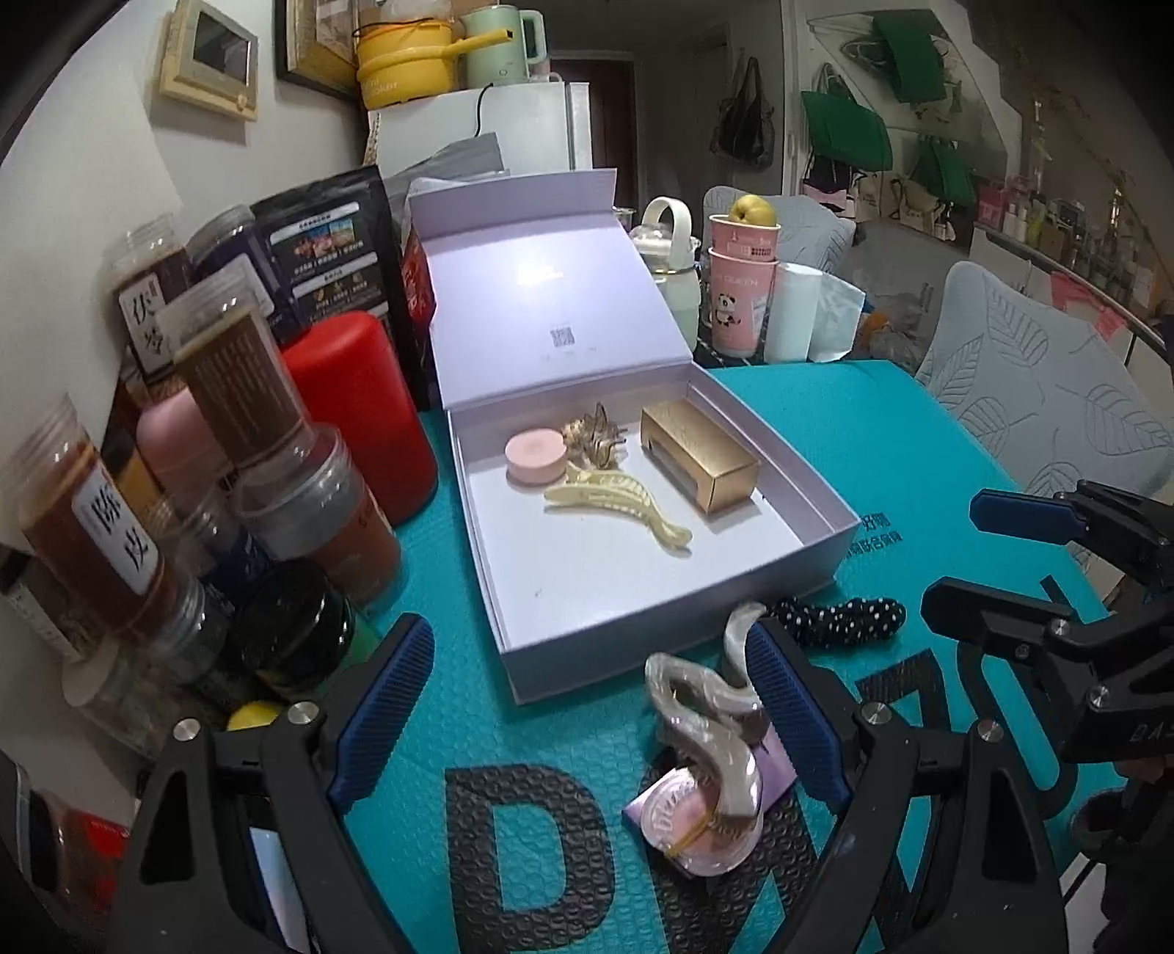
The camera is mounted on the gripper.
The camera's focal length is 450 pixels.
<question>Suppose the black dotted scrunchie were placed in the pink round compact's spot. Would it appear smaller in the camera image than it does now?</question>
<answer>yes</answer>
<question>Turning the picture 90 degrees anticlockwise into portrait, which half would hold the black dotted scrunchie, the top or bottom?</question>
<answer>top</answer>
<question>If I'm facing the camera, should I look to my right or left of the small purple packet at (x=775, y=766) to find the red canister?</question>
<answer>right</answer>
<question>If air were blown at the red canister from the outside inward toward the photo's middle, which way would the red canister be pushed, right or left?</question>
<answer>right</answer>
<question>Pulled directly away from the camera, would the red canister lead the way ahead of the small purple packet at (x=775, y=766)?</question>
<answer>yes</answer>
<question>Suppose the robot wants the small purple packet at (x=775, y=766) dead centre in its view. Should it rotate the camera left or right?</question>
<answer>right</answer>
